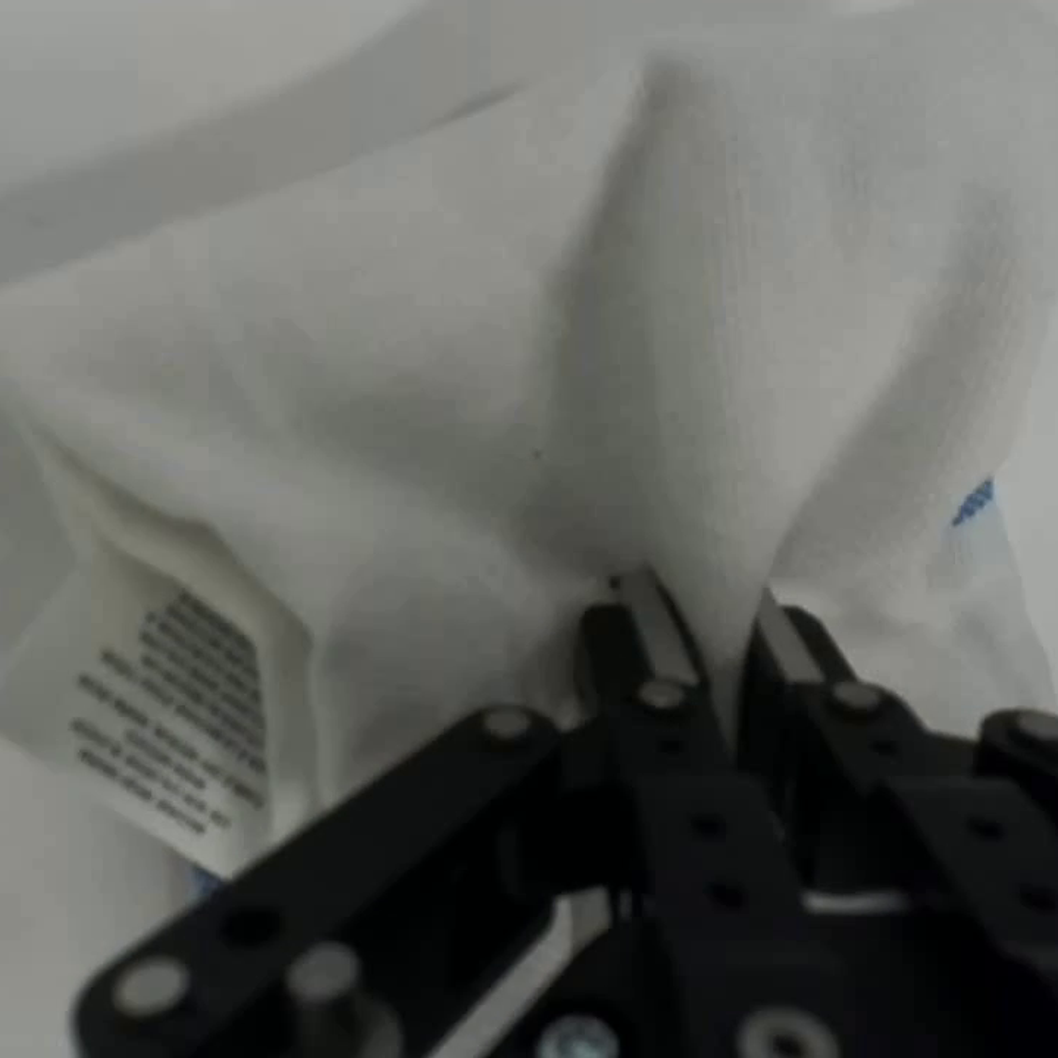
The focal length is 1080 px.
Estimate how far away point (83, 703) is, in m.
0.159
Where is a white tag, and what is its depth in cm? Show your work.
Location: (128, 695)
Endpoints: (35, 622), (267, 776)
Size in the image = sqrt((267 - 35)**2 + (776 - 622)**2) = 278 px
True size ~ 4.2 cm
Depth = focal length * true size / size in the image = 1080 * 4.2 / 278 = 16.3 cm
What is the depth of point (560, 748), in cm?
11.8
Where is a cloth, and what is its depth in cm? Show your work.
Location: (625, 332)
Endpoints: (78, 474), (1035, 352)
Size in the image = sqrt((1035 - 78)**2 + (474 - 352)**2) = 965 px
True size ~ 14.0 cm
Depth = focal length * true size / size in the image = 1080 * 14.0 / 965 = 15.7 cm
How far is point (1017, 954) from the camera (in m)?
0.083
